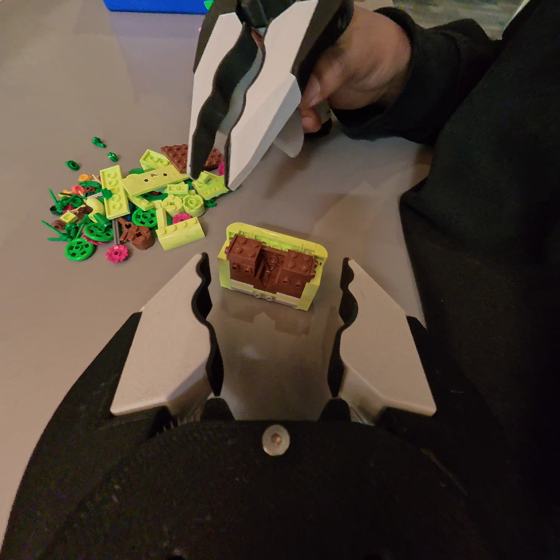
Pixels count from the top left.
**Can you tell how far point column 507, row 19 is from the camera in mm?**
2028 mm or so.

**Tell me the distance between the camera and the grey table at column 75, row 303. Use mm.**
Around 160 mm.

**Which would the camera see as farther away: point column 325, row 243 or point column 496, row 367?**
The farther one is point column 325, row 243.

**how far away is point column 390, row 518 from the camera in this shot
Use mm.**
Around 40 mm.

